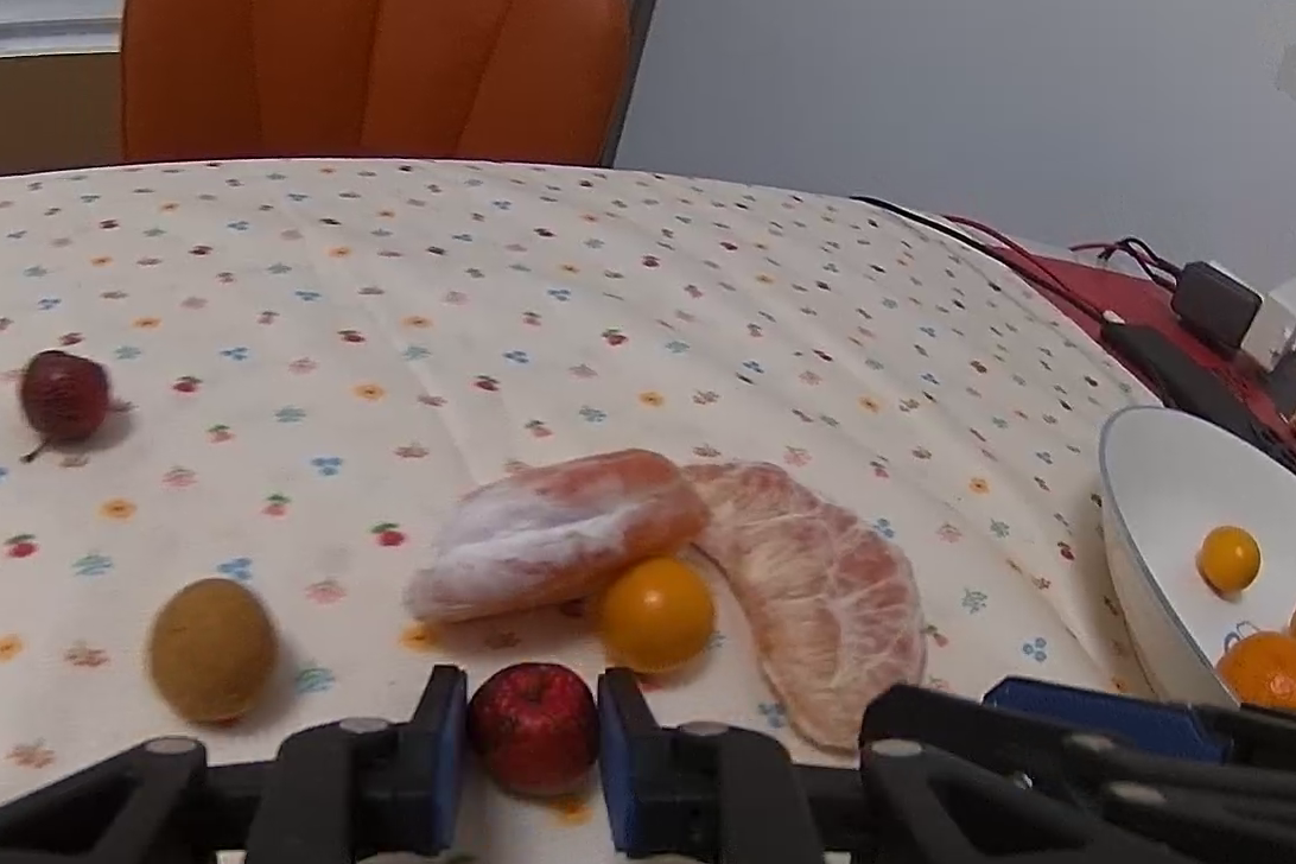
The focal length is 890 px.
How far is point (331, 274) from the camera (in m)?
0.300
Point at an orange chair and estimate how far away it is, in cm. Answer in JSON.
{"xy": [372, 8], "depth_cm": 78.1}
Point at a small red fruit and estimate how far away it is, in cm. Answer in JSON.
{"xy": [534, 726], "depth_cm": 13.9}
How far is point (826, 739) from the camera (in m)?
0.180
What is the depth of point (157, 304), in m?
0.267
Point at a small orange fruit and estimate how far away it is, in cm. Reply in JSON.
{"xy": [656, 616], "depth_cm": 18.0}
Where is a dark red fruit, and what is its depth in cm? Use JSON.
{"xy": [65, 394], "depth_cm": 19.8}
